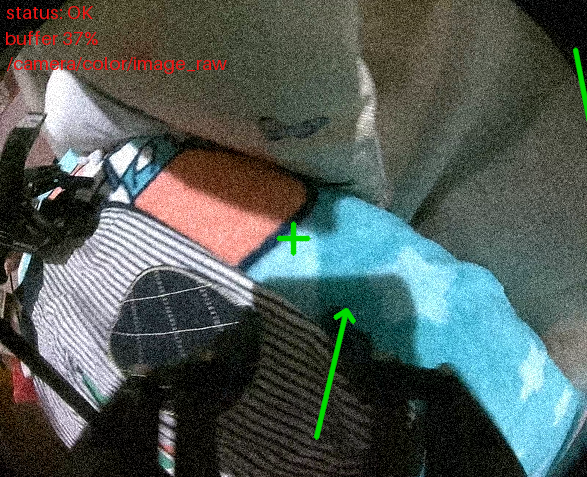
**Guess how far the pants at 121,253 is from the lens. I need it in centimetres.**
14.2 cm

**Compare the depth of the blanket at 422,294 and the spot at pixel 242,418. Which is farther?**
the blanket at 422,294

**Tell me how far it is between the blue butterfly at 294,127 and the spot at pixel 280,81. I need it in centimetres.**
2.8 cm

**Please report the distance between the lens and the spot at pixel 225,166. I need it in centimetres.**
15.5 cm

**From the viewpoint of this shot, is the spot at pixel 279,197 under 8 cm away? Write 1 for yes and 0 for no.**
0

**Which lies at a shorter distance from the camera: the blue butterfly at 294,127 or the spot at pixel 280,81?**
the spot at pixel 280,81

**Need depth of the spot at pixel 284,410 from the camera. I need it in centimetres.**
9.0 cm

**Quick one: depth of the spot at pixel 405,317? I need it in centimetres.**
10.5 cm

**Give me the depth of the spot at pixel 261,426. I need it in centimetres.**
8.5 cm

